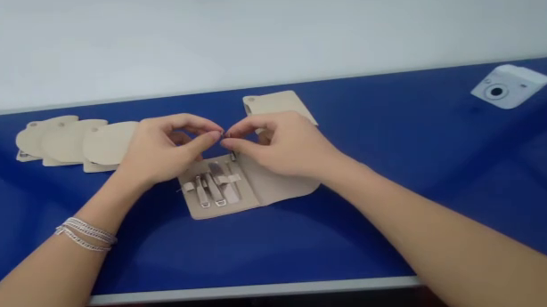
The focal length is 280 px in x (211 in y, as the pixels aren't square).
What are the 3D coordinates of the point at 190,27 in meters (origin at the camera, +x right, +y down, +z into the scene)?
(-0.186, -0.360, 0.651)

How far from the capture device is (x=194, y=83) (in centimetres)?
61.0

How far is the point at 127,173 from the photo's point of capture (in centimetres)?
23.6

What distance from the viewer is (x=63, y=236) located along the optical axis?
0.19 m

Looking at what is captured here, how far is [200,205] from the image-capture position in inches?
11.35

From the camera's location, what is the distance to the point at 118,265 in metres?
0.23

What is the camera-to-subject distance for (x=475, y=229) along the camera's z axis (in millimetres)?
243

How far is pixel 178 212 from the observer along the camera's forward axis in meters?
0.28

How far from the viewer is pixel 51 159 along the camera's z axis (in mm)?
318

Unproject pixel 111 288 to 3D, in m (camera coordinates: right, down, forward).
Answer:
(-0.145, 0.164, 0.211)

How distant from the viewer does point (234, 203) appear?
29.4cm

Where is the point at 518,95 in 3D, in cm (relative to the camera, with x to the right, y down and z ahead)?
(27.9, -8.4, 43.9)
